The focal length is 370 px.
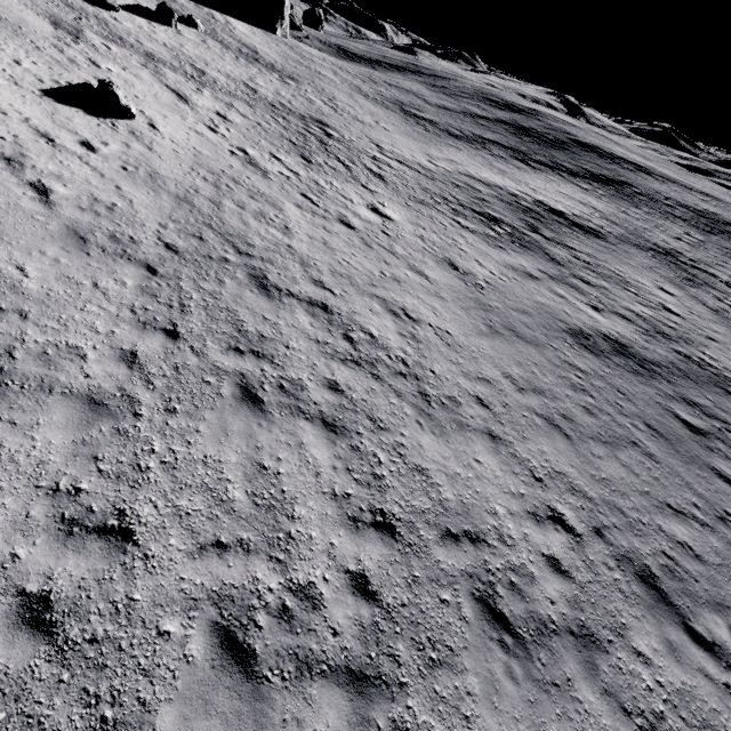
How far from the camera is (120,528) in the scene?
5125 mm

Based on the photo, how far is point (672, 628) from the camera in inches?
280

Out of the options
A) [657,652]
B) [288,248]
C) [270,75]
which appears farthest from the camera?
[270,75]

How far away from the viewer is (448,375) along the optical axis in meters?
10.4

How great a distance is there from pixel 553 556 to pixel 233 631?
6086mm

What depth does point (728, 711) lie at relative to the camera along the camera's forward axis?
6.35 meters

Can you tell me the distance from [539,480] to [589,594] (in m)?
2.36

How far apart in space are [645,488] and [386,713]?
28.6 feet

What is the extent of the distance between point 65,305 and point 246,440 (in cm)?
452

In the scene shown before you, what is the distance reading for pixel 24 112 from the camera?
11.3 m

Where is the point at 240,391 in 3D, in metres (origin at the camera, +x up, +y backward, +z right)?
(-0.52, -7.45, -2.55)

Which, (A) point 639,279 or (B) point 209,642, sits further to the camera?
(A) point 639,279

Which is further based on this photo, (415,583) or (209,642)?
(415,583)

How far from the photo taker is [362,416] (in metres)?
8.21

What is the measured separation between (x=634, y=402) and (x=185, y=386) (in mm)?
13843

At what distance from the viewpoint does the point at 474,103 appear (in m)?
60.1

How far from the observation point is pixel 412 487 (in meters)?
7.38

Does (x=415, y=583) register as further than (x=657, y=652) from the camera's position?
No

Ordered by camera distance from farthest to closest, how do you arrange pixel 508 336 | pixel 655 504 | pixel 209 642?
pixel 508 336
pixel 655 504
pixel 209 642

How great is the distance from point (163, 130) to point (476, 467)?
55.9ft

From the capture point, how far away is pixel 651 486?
9805 mm

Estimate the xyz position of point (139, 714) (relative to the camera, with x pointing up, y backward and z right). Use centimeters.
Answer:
(-387, -406, -250)

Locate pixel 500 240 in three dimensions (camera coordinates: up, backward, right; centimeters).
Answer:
(705, -2061, 763)
